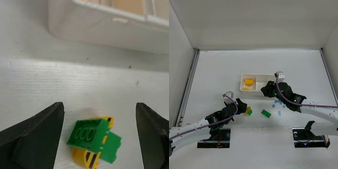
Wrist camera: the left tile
If the hand keeps moving straight where it points, how far until the fingertips are level with the tray at (148, 18) in millimeters?
Answer:
91 millimetres
Is the gripper currently to the right of the tray at (148, 18), so that it must move left? Reply YES or NO.
Answer:
NO
